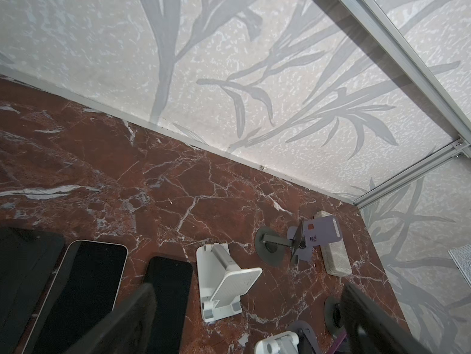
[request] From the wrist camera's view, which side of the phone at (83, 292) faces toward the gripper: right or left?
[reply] Right
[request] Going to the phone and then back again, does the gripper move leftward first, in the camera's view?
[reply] Yes
